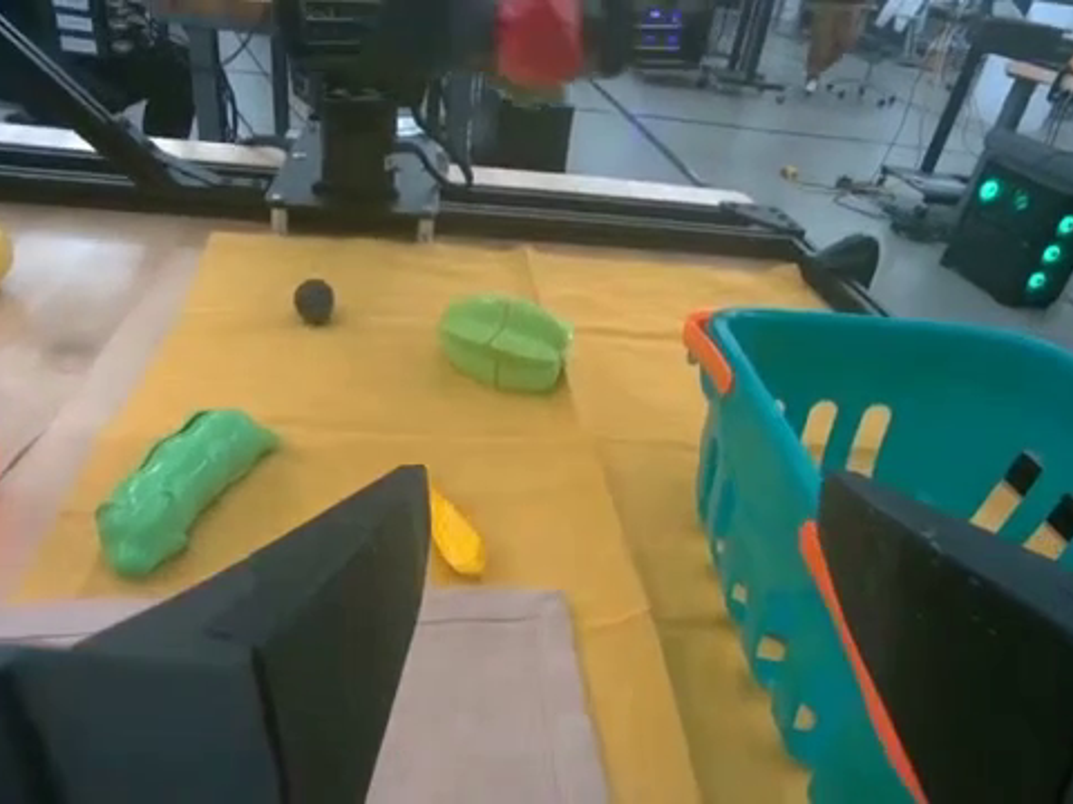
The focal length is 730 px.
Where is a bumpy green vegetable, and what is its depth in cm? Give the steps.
Location: (202, 458)
Opposite edges: (110, 563), (244, 413)
Size in pixels = √((244 - 110)² + (563 - 413)²) = 201 px
Real size ≈ 7.9 cm
Depth = focal length × real size / size in pixels = 730 × 7.9 / 201 = 28.7 cm
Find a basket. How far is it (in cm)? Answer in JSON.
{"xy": [991, 403], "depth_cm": 31.4}
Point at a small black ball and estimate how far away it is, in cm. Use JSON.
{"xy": [316, 293], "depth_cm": 41.9}
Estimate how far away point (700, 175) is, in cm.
354.5
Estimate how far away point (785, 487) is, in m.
0.206
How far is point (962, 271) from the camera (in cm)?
316.9
